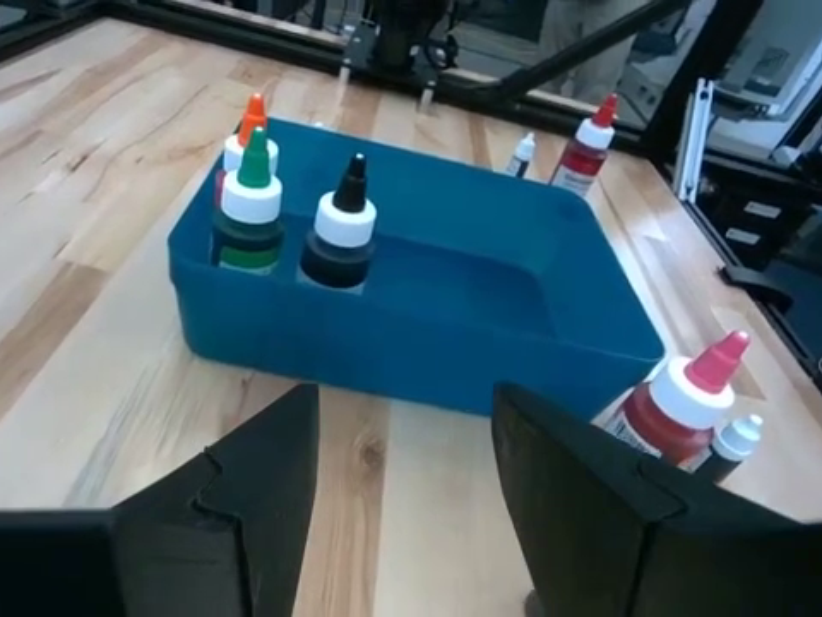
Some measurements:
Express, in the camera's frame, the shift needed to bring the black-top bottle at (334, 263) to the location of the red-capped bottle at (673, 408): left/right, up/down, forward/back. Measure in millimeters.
136 mm right; 61 mm down; 39 mm back

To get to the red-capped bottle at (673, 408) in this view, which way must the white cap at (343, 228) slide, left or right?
right

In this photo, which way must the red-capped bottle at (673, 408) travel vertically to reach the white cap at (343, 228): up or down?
up

